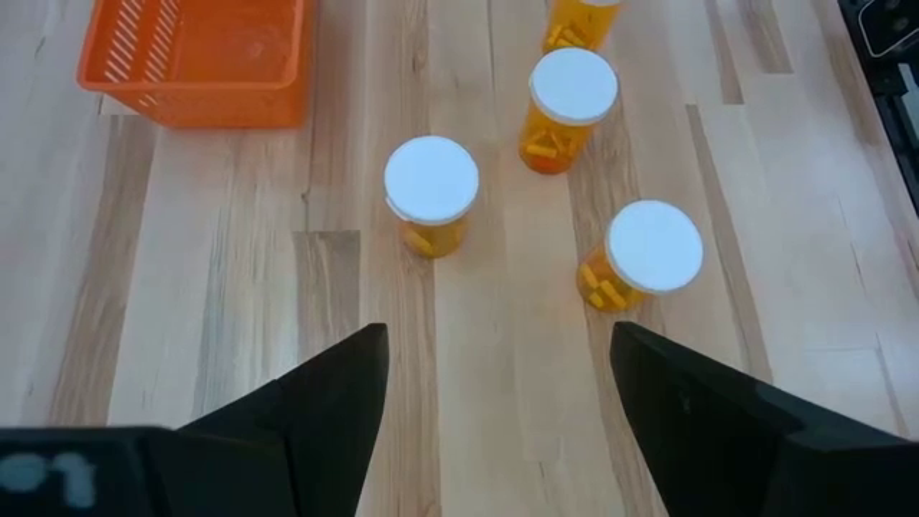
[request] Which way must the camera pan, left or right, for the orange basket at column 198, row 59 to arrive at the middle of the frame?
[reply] left
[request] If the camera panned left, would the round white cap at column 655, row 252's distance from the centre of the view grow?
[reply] yes
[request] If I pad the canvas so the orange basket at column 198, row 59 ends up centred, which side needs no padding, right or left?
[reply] right
